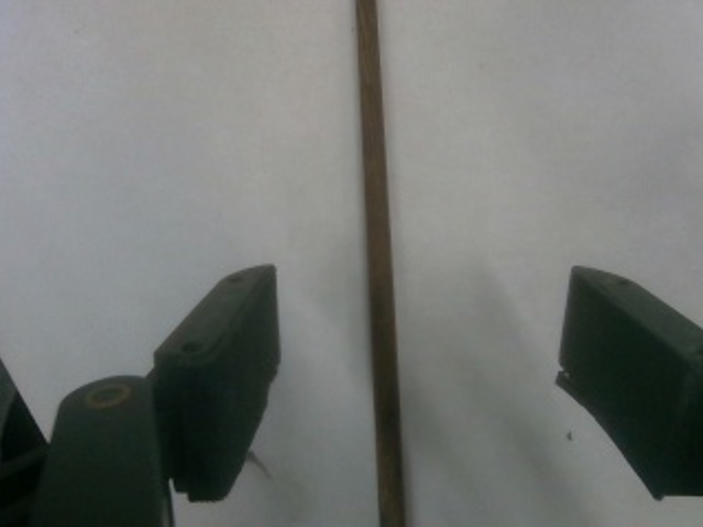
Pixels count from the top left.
Prompt: What's the camera's distance to the spot at pixel (541,121)?
[A] 6 centimetres
[B] 13 centimetres
[C] 1 centimetre
[D] 3 centimetres
Response: [B] 13 centimetres

Prompt: camera to the spot at pixel (163,49) distance pls
[A] 9 centimetres
[B] 5 centimetres
[C] 14 centimetres
Response: [C] 14 centimetres

Prompt: What distance is the spot at pixel (135,49) from the camera at?
[A] 27 centimetres
[B] 55 centimetres
[C] 14 centimetres
Response: [C] 14 centimetres

Prompt: How much distance separates the camera from the spot at pixel (58,391)?
[A] 13 centimetres
[B] 38 centimetres
[C] 63 centimetres
[D] 22 centimetres
Response: [A] 13 centimetres

Prompt: The spot at pixel (425,249) is how far from the camera?
[A] 13 centimetres
[B] 22 centimetres
Response: [A] 13 centimetres

Prompt: Range to the spot at pixel (521,262)?
[A] 13 centimetres
[B] 22 centimetres
Response: [A] 13 centimetres

